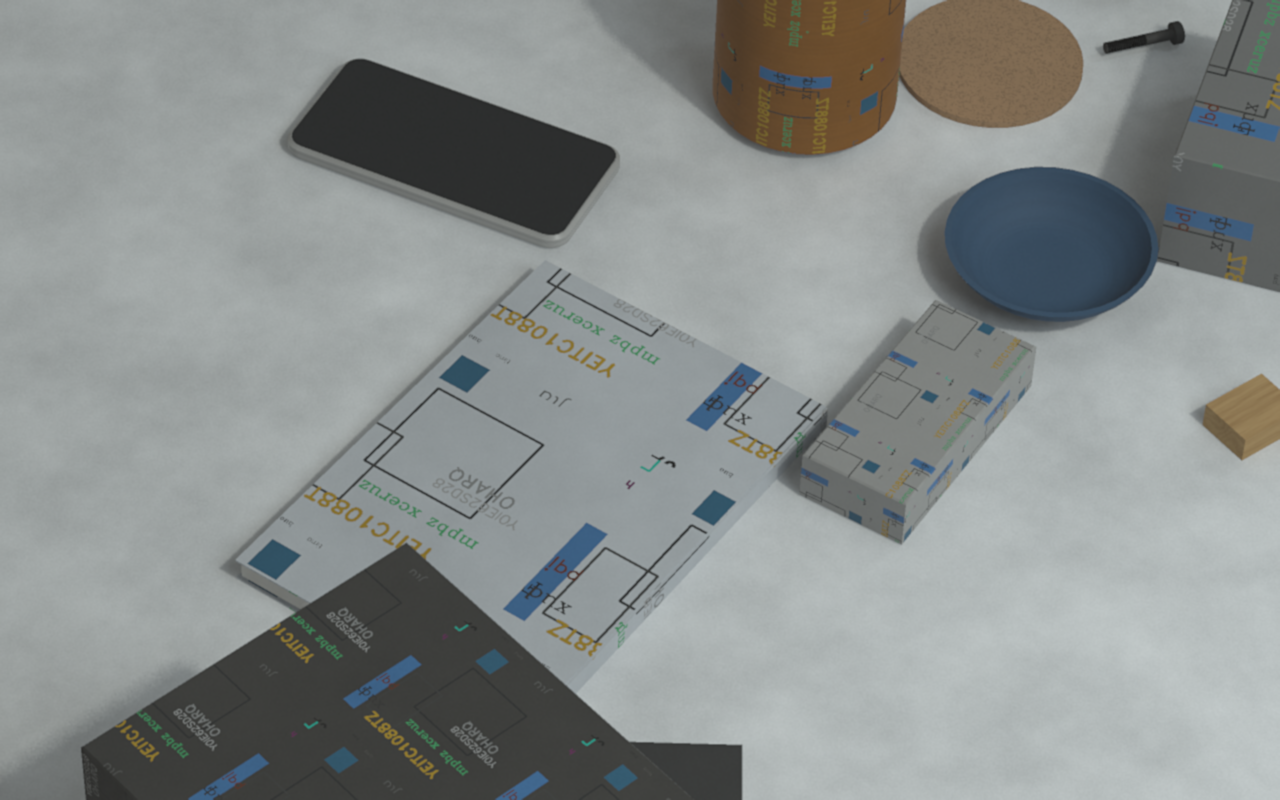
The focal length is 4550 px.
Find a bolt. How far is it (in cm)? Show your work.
Position in the image: (1150, 38)
Opposite edges: (1104, 42), (1184, 31)
Size in pixels = sqrt((1184 - 1104)**2 + (42 - 31)**2) = 81 px
Real size ~ 4.0 cm
Depth = focal length * real size / size in pixels = 4550 * 4.0 / 81 = 224.7 cm
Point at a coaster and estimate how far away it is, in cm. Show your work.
Position in the image: (990, 62)
Opposite edges: (900, 64), (1083, 64)
Size in pixels = 1083 - 900 = 183 px
Real size ~ 8.9 cm
Depth = focal length * real size / size in pixels = 4550 * 8.9 / 183 = 221.3 cm
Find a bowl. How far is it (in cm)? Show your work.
Position in the image: (1051, 243)
Opposite edges: (945, 244), (1157, 244)
Size in pixels = 1157 - 945 = 212 px
Real size ~ 9.8 cm
Depth = focal length * real size / size in pixels = 4550 * 9.8 / 212 = 210.3 cm
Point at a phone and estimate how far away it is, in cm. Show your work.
Position in the image: (454, 152)
Opposite edges: (314, 101), (595, 203)
Size in pixels = sqrt((595 - 314)**2 + (203 - 101)**2) = 299 px
Real size ~ 14.9 cm
Depth = focal length * real size / size in pixels = 4550 * 14.9 / 299 = 226.7 cm
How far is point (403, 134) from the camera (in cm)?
215.4
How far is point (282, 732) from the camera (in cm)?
171.5
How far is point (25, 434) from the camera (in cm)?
202.6
